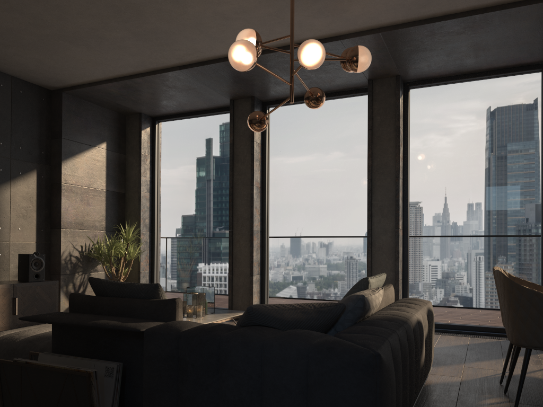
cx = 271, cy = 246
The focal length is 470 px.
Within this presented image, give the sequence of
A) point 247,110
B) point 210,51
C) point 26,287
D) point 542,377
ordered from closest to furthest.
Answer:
point 542,377 → point 210,51 → point 26,287 → point 247,110

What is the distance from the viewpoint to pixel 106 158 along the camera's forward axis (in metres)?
6.88

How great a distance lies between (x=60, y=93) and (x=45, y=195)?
1.36 meters

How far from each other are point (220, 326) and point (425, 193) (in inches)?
165

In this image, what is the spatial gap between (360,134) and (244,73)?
1.65m

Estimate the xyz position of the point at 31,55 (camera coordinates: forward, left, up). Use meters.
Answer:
(5.12, 2.62, 2.09)

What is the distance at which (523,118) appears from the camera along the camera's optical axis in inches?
205

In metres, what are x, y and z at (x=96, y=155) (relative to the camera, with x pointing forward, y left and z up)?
(6.70, 2.51, 1.31)

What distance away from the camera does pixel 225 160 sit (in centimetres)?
681

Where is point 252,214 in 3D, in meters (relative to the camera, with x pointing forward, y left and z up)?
(6.28, 0.25, 0.43)

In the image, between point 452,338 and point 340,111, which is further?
point 340,111

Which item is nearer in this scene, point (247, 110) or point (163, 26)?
point (163, 26)

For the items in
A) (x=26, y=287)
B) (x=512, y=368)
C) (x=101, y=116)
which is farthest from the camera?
(x=101, y=116)

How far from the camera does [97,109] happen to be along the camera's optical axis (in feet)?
22.0

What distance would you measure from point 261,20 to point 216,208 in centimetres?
307

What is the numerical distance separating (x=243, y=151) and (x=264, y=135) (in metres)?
0.40

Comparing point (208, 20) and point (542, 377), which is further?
point (208, 20)

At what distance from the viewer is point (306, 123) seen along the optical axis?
628 cm

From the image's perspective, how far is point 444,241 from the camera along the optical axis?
18.2ft

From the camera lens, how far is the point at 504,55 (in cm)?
493

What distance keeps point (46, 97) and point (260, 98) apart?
2.82 m

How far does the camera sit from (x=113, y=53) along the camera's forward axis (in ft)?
16.6

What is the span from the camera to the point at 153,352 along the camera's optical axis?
7.10ft
